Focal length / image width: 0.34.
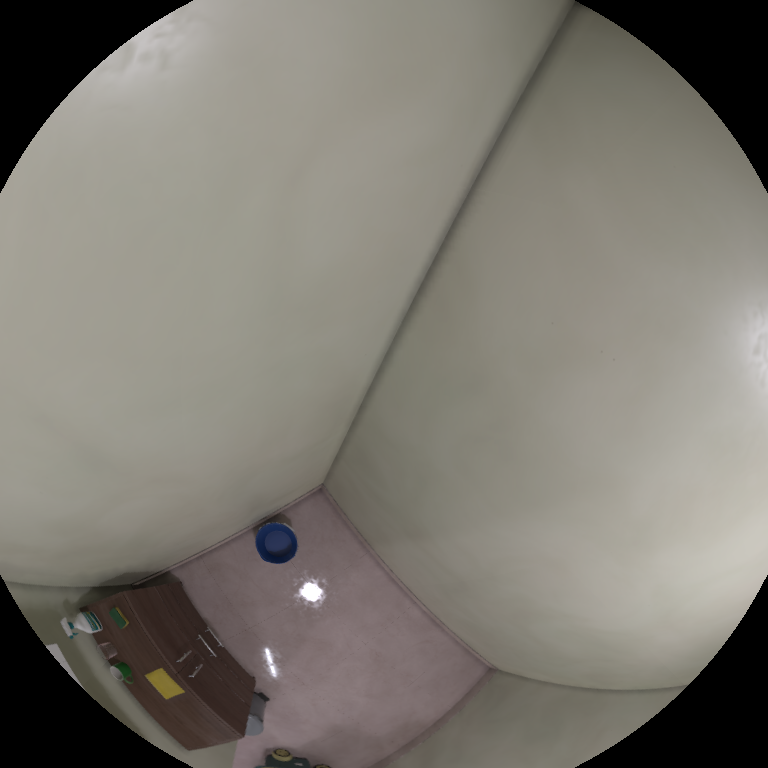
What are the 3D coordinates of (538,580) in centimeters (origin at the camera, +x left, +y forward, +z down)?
(-51.0, 56.8, 64.9)

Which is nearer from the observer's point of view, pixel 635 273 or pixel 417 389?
pixel 635 273

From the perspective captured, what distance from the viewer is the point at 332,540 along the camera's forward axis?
1681mm

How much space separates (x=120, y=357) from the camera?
0.199 meters

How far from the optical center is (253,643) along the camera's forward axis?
0.971 m

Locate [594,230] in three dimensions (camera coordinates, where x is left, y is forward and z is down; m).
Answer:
(-0.325, 0.254, -0.237)

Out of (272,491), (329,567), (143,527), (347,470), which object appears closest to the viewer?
(143,527)

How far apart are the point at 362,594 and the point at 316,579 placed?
1.196 feet

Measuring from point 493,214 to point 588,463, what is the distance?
0.514 meters

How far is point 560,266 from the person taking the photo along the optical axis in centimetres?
32.4

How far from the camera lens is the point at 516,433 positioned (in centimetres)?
50.8

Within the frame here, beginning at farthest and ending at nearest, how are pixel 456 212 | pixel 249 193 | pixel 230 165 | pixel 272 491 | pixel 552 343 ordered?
1. pixel 272 491
2. pixel 456 212
3. pixel 552 343
4. pixel 249 193
5. pixel 230 165

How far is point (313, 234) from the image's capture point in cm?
28.6

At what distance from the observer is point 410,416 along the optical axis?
0.761 meters

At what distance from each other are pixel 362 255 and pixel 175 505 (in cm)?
86.0

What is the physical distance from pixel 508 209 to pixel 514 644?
6.331 feet

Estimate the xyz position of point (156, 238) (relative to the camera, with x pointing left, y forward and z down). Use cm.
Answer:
(22.0, 15.1, -14.1)

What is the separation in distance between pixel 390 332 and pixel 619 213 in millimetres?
571

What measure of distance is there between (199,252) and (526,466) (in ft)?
2.275

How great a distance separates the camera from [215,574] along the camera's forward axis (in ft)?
3.939

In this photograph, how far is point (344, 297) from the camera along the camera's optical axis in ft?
1.415

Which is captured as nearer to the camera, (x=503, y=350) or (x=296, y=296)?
(x=296, y=296)

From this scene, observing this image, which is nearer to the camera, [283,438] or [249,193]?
[249,193]
